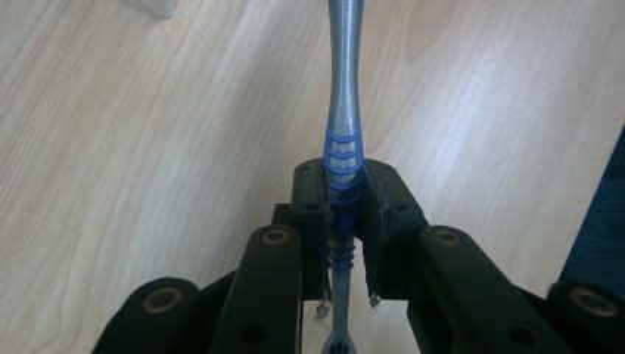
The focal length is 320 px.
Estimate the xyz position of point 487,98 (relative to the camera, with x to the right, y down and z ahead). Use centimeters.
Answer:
(10.0, -4.6, 18.3)

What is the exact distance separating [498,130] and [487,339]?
0.165 m

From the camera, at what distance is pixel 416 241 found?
0.244 ft

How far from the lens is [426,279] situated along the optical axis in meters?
0.066

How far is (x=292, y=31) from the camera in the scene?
0.615 feet

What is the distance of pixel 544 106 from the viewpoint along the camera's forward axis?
0.182 m

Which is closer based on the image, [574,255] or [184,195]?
[184,195]

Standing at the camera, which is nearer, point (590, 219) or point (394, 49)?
point (394, 49)

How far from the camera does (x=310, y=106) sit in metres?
0.185

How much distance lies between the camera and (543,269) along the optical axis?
17.7 centimetres

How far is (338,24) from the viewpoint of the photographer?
79mm

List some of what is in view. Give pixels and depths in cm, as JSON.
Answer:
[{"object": "toothbrush", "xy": [342, 111], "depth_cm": 8.2}]

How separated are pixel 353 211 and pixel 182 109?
13.8 centimetres

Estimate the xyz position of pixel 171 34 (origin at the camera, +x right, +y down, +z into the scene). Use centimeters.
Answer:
(-8.4, -8.5, 18.9)

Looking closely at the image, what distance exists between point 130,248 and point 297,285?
0.162 m

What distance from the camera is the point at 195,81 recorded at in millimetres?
187

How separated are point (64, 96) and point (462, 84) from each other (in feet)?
0.768
